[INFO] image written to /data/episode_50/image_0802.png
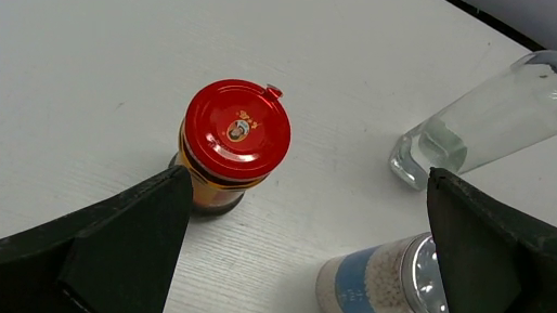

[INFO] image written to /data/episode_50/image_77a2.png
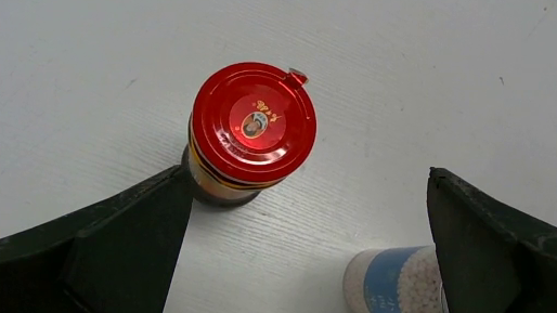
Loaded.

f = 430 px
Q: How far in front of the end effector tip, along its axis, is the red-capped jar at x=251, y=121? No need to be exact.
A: 6 cm
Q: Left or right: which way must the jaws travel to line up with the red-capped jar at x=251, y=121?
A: left
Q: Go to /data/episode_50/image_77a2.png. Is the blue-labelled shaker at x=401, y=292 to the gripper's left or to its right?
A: right
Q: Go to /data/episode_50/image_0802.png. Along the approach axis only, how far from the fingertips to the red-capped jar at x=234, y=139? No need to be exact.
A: 7 cm
